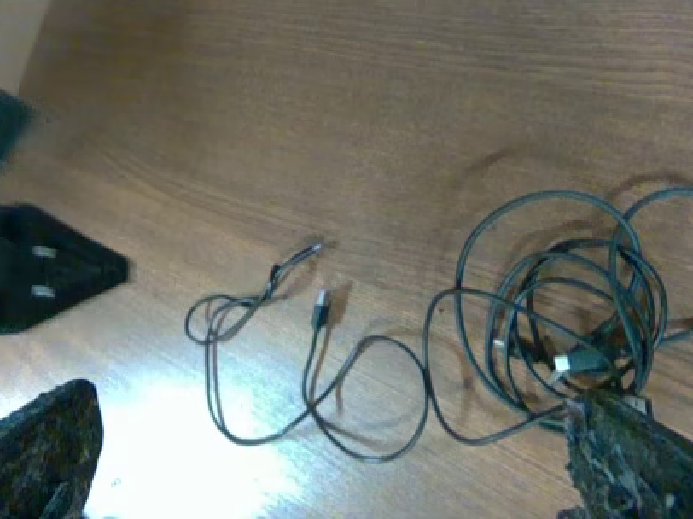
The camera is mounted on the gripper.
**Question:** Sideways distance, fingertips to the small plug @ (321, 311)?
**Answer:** Left by 17 millimetres

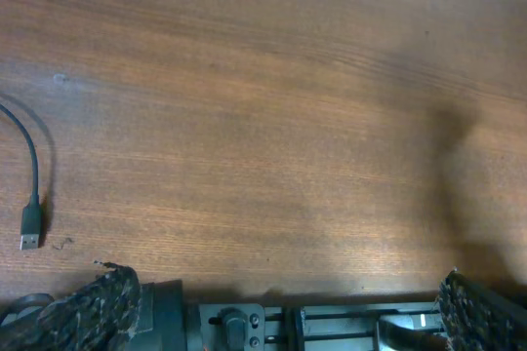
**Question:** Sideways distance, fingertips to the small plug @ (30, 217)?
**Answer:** Left by 243 millimetres

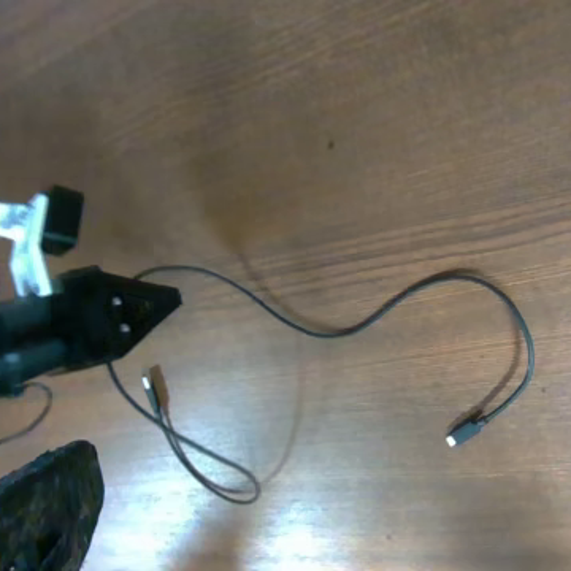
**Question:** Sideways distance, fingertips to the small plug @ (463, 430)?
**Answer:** Right by 87 millimetres

